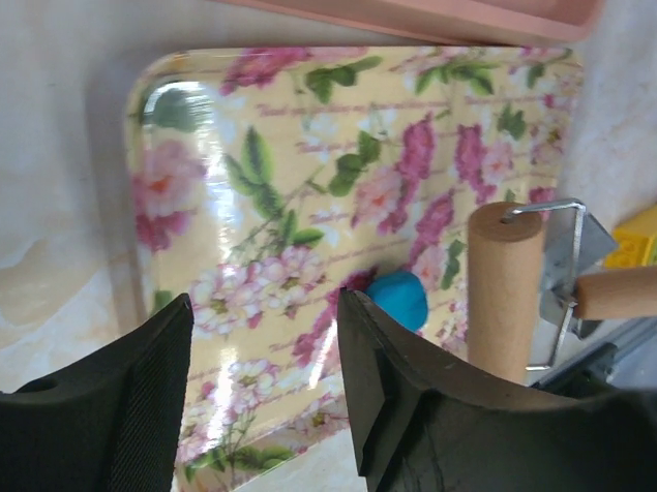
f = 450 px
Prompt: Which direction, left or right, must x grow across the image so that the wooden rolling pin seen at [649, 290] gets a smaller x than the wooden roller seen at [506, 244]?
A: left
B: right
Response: A

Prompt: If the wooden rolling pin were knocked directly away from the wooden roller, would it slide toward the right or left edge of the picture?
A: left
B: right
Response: B

